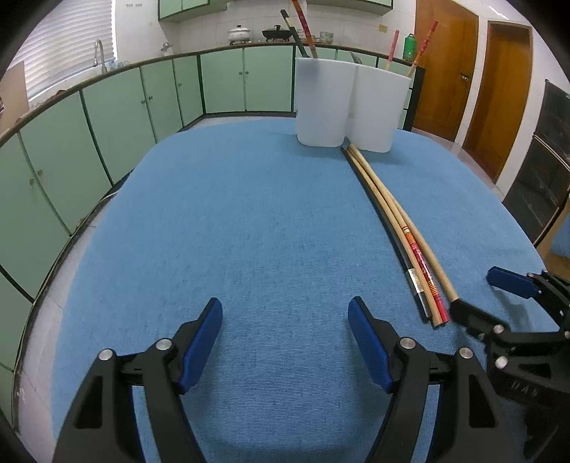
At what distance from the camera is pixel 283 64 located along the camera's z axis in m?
1.466

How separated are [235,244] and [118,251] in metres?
0.112

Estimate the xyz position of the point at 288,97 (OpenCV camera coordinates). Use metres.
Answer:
(0.032, -1.358, 1.718)

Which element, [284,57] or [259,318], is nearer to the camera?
[259,318]

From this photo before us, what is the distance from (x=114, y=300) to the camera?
0.123 m

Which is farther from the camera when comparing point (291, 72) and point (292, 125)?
point (291, 72)

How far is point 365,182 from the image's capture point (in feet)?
0.724

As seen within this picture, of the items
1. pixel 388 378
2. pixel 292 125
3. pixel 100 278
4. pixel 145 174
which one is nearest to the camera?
pixel 388 378

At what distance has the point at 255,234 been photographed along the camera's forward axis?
0.169 metres

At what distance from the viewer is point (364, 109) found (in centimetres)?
23.1

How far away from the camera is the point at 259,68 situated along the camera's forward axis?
1.511 meters

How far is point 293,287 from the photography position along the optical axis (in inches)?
5.50

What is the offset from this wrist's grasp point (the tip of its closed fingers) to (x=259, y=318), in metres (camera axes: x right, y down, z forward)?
(-0.015, 0.011, -0.005)

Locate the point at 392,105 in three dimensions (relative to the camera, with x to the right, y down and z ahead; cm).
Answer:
(13.9, -17.6, 21.6)

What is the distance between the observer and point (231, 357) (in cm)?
10.8

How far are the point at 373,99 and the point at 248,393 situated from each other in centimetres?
31.5

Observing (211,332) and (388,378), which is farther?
(211,332)

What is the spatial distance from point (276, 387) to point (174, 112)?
6.479ft

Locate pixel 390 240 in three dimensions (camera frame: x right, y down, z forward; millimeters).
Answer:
(89, -1, 168)

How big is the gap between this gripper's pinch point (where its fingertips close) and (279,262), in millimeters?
30

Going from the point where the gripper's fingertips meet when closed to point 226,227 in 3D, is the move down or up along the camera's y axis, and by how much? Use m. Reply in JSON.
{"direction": "up", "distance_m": 0.047}

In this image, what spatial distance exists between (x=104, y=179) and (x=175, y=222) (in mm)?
1290

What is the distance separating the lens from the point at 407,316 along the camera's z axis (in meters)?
0.125

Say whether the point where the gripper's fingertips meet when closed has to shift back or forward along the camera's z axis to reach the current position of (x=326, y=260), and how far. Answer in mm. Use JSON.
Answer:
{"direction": "forward", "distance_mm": 24}

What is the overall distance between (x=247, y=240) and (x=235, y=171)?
0.346 feet

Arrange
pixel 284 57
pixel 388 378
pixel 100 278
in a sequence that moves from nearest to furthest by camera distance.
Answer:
pixel 388 378
pixel 100 278
pixel 284 57

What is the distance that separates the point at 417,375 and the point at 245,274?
119mm
